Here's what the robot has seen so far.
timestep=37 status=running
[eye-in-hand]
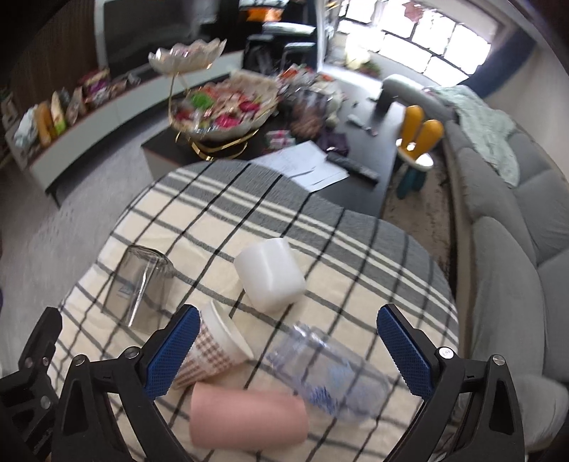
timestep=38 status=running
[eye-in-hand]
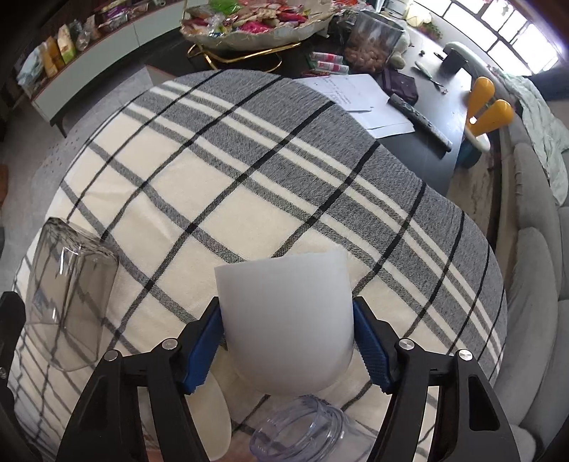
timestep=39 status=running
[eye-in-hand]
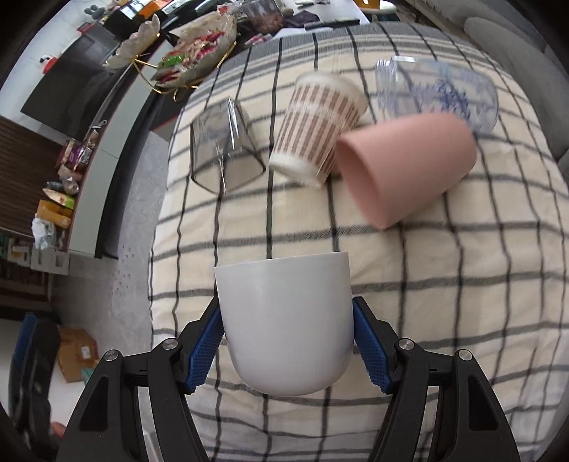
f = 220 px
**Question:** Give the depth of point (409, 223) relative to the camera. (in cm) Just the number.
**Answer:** 16.3

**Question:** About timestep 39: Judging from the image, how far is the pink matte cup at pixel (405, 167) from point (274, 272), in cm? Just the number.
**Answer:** 10.0

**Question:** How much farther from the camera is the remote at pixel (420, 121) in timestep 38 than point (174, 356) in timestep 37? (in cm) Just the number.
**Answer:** 23.7

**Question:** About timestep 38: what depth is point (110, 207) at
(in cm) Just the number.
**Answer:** 13.8

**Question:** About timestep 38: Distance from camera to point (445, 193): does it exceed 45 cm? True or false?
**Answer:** false

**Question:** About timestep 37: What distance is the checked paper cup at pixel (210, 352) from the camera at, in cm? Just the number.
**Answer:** 16.8

